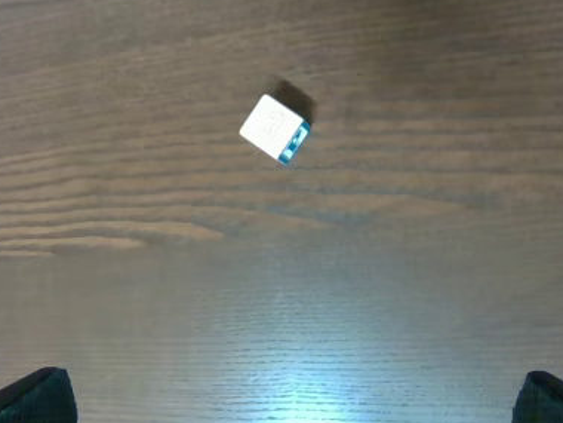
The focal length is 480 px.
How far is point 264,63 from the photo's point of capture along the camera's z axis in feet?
1.094

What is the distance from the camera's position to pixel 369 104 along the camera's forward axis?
0.316 m

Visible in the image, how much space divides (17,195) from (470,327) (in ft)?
1.130

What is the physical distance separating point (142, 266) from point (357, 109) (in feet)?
0.615

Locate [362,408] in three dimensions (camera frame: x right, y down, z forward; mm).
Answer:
(53, 129, 311)

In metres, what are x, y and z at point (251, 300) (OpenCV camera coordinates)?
(-0.021, 0.061, 0.330)

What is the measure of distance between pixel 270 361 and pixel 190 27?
0.790ft

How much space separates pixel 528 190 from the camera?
0.958ft

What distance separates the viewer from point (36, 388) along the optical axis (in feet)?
0.272

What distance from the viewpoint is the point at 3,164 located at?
14.96 inches

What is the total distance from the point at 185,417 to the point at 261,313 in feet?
0.310

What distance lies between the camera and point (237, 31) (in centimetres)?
33.9

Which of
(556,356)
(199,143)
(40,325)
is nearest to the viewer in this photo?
(556,356)

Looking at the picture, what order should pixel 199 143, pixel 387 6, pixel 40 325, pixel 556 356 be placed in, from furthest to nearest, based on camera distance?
pixel 40 325, pixel 199 143, pixel 387 6, pixel 556 356

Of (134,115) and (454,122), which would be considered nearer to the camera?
(454,122)

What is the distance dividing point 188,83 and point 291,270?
0.151 meters

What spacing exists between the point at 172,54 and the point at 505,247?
10.29 inches

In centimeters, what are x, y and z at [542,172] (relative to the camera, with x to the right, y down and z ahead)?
(16.0, -2.4, 29.0)

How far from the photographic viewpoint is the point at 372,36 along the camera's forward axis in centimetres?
31.7

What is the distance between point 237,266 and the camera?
333mm

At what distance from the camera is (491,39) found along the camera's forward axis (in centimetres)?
30.0

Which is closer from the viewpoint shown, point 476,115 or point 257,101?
point 476,115
